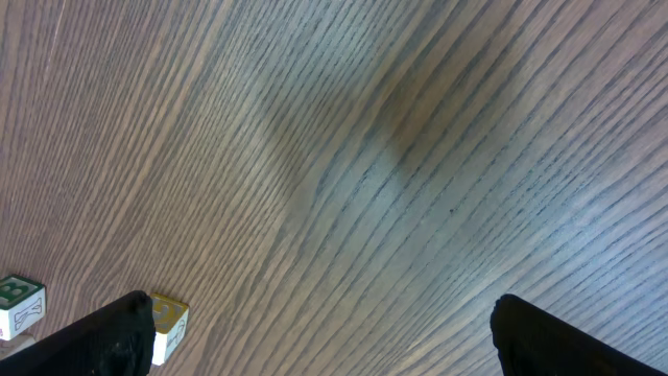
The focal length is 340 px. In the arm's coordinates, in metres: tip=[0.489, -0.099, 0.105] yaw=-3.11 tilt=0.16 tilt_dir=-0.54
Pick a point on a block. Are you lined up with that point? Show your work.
Block: pixel (22, 291)
Where the gripper would land: (356, 183)
Offset right in the image ≈ -0.253 m
Offset up in the image ≈ -0.097 m
Image right, in the arm's axes = (cos(yaw), sin(yaw)) = (cos(-3.11), sin(-3.11)) = (-1.000, -0.032)
Image up, in the arm's axes = (-sin(yaw), cos(yaw)) = (0.032, -1.000)
Move = offset right · image right + offset up · image up = -0.253 · (-1.000, -0.032) + (-0.097) · (0.032, -1.000) = (0.250, 0.105) m
Target = tip + move = (0.489, -0.099) + (0.250, 0.105) = (0.739, 0.006) m
Distance to move = √(0.250² + 0.105²) = 0.271 m
Lined up (within 0.02 m)? 0.271 ≥ 0.02, so no
